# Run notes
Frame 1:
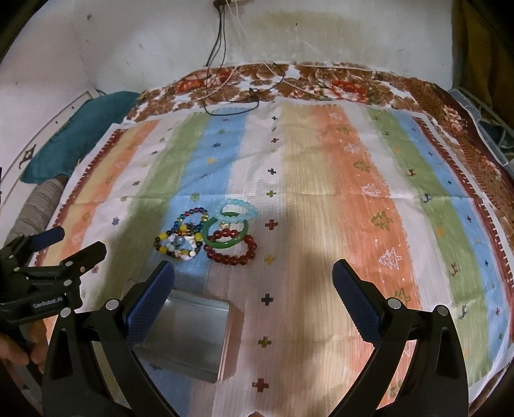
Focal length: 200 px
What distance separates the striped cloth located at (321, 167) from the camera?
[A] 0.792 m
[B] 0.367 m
B

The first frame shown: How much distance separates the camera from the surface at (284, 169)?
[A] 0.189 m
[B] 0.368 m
B

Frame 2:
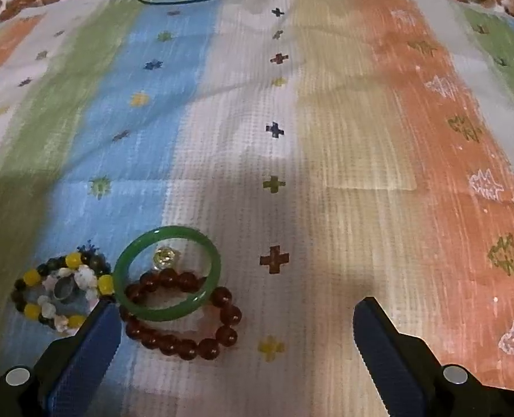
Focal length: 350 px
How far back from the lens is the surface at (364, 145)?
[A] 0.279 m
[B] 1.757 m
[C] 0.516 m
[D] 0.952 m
A

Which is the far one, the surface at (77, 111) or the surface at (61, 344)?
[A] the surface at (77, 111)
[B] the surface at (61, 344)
A

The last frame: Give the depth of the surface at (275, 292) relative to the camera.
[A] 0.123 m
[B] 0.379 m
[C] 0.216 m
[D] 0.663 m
C

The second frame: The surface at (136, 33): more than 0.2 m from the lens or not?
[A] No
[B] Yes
B

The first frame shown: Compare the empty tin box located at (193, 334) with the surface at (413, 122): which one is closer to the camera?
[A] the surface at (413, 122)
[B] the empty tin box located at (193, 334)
B

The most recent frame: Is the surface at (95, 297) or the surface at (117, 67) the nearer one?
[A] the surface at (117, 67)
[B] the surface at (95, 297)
B

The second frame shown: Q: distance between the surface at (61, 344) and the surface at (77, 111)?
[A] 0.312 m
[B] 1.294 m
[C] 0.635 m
A

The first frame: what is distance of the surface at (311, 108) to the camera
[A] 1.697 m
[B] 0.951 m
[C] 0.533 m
C

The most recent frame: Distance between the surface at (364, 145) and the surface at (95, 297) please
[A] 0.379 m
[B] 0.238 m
B

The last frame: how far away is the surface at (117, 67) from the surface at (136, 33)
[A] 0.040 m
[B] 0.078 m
B

